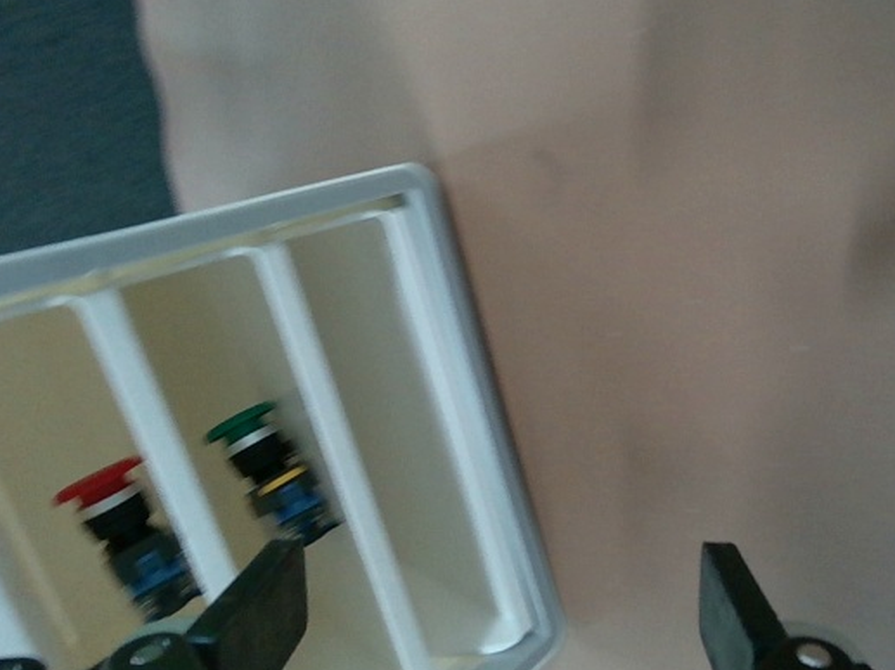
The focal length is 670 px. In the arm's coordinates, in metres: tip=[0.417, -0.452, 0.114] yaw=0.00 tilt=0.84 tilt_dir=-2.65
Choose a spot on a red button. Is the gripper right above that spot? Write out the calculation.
Red button: at (104, 501)
Going straight down, the gripper lands at: (751, 389)
Error right in the picture ≈ -0.232 m
Error up in the picture ≈ -0.080 m
Picture right, in the arm's axes = (cos(yaw), sin(yaw)) = (cos(0.00), sin(0.00)) = (1.000, 0.000)
Picture up, in the arm's axes = (-sin(yaw), cos(yaw)) = (0.000, 1.000)
Move = error right × picture right + error up × picture up = -0.232 × (1.000, 0.000) + (-0.080) × (0.000, 1.000) = (-0.232, -0.080) m
Goal = tip + move = (0.417, -0.452) + (-0.232, -0.080) = (0.185, -0.532) m
Length of the move = √((-0.232)² + (-0.080)²) = 0.245 m
Lined up (within 0.02 m)? 0.245 ≥ 0.02, so no
